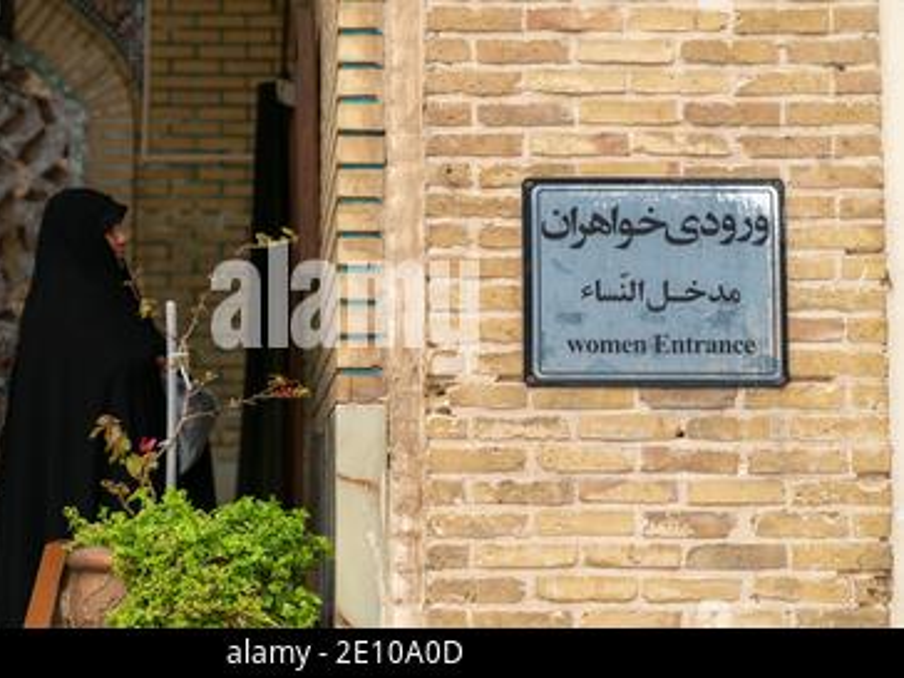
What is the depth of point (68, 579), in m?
8.07
